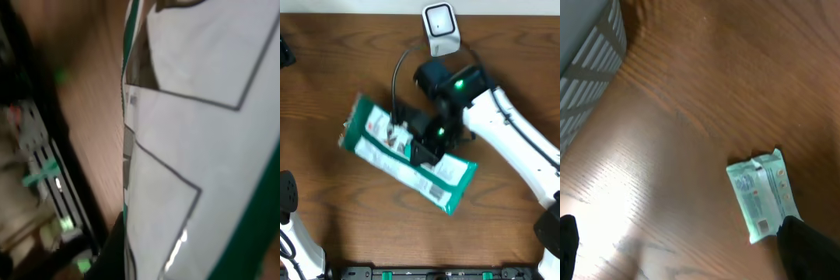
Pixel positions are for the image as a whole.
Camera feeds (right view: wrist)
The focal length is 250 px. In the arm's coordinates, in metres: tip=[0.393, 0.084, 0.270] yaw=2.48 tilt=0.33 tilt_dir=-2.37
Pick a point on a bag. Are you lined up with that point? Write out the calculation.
Bag: at (761, 194)
Going straight down, the gripper lands at: (666, 137)
Offset right in the picture: about 0.140 m
Offset up in the picture: about -0.079 m
Picture right, in the arm's axes = (cos(yaw), sin(yaw)) = (cos(2.48), sin(2.48)) = (-0.789, 0.614)
Picture up, in the arm's axes = (-sin(yaw), cos(yaw)) = (-0.614, -0.789)
Move = offset right * picture right + offset up * picture up = 0.140 * (-0.789, 0.614) + (-0.079) * (-0.614, -0.789) = (-0.062, 0.148) m
Target = tip + move = (0.393, 0.084) + (-0.062, 0.148) = (0.331, 0.232) m
Length of the move = sqrt((-0.062)^2 + 0.148^2) = 0.160 m
Lined up (within 0.02 m)? 0.160 >= 0.02, so no
